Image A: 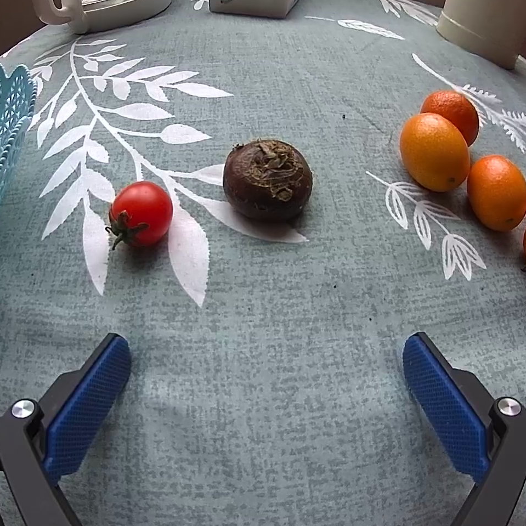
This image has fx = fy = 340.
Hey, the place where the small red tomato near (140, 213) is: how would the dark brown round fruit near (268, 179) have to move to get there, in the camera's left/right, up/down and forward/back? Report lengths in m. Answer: 0.049 metres to the left, then 0.015 metres down, then 0.014 metres back
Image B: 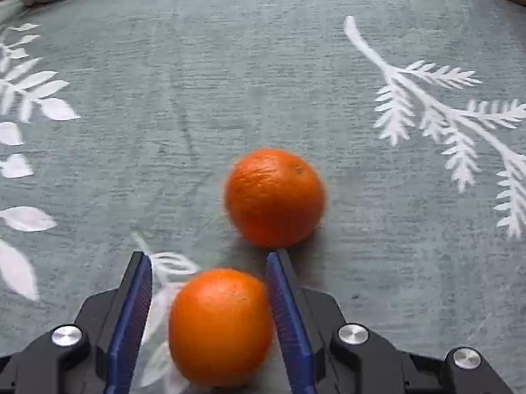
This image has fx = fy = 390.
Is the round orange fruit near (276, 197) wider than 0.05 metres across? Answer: no
